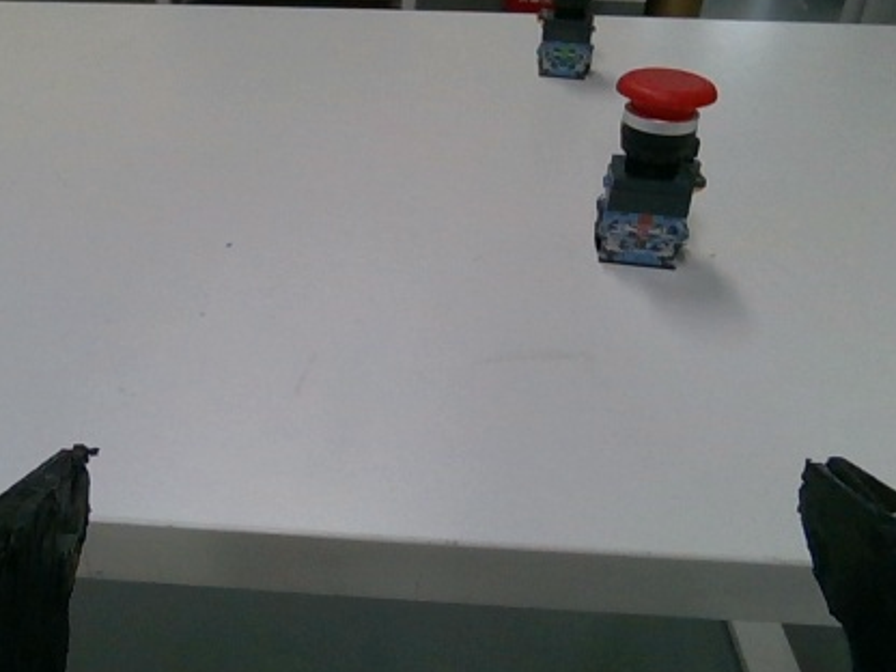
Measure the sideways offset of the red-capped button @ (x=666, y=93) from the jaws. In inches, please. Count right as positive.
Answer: +4.3
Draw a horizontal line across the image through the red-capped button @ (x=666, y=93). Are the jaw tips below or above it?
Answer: below
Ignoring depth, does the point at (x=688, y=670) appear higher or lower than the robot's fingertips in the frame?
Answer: lower
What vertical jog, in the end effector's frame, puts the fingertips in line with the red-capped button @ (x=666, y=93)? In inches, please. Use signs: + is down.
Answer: +1.2
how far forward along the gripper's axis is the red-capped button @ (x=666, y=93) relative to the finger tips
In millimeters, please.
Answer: 249
